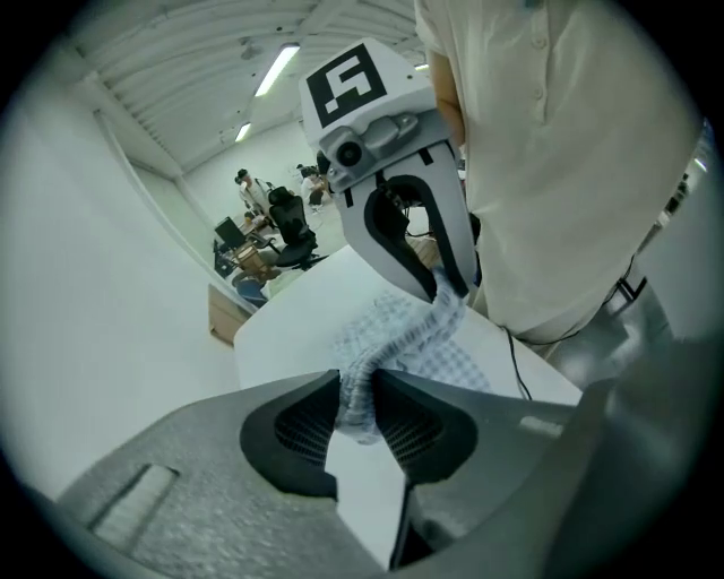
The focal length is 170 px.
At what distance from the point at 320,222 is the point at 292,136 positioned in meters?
2.881

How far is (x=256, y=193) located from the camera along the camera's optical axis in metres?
3.492

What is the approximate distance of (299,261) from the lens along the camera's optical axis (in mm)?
1964

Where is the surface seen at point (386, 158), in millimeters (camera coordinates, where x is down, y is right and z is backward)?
(-92, 20, -105)

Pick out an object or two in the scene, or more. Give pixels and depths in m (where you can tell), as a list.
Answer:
- cloth (359,395): 0.095 m
- pants (389,334)

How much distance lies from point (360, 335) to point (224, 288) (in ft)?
4.768

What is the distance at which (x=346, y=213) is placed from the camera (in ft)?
0.427

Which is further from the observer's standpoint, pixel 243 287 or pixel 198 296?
pixel 243 287

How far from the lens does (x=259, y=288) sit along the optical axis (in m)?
1.467

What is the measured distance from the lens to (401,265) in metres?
0.111

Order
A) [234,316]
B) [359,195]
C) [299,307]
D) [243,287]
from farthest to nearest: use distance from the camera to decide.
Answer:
[243,287] > [234,316] > [299,307] > [359,195]

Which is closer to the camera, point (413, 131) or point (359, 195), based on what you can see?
point (413, 131)

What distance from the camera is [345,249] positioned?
0.654m

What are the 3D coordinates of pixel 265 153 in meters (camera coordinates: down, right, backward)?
(-3.451, -2.385, -3.399)

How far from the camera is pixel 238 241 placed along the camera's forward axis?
2.779m

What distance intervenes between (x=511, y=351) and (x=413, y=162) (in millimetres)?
396

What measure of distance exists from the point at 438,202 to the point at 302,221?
2.243 m

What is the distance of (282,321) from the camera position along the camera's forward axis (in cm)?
52.1
